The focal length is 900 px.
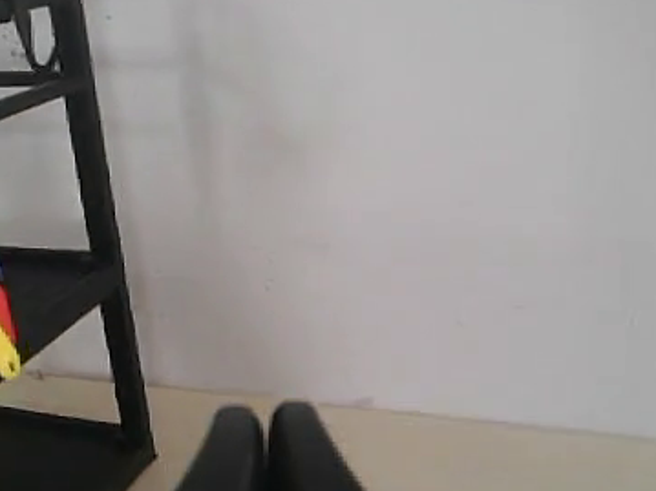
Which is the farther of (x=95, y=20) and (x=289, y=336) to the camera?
(x=289, y=336)

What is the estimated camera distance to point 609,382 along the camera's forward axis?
0.710 m

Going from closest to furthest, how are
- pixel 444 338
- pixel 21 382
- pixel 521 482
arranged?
pixel 521 482, pixel 444 338, pixel 21 382

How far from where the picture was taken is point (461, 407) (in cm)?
76.1

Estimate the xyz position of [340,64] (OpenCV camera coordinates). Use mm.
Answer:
(9, -135, 672)

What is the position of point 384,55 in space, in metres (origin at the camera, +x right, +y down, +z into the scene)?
(0.041, -0.139, 0.659)

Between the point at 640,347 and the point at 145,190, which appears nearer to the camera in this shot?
the point at 640,347

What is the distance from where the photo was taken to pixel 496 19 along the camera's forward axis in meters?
0.625

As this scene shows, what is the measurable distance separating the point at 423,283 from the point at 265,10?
0.809 ft

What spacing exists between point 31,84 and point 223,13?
6.10 inches

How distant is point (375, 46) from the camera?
0.659 metres

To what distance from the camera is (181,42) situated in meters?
0.707

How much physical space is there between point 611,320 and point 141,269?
399mm

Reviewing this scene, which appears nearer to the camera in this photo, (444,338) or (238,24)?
(238,24)

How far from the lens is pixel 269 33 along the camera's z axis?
680 millimetres

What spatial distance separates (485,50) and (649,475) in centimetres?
32.6

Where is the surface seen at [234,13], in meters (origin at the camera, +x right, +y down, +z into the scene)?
(-0.071, -0.177, 0.683)

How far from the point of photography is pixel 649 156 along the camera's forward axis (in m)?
0.631

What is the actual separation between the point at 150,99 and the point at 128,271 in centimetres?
16.8

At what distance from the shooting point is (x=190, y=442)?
0.763 metres

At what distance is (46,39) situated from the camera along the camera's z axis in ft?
2.188

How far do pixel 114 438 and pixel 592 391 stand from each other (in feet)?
1.270

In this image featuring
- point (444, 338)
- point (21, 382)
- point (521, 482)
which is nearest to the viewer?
point (521, 482)
